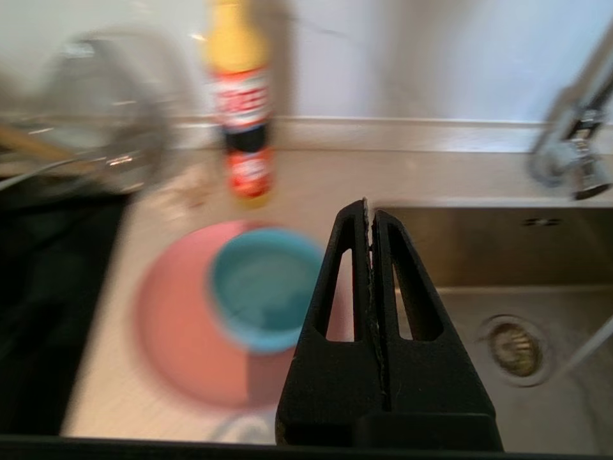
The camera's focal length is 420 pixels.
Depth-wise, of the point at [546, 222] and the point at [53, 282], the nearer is the point at [53, 282].
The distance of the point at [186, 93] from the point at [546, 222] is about 19 in.
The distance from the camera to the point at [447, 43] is 18 in.
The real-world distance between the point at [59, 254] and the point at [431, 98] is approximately 18 in.
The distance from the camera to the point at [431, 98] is 21 in.
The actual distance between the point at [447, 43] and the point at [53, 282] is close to 19 in.
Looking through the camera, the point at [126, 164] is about 18 in away.
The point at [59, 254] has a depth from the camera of 17 in.
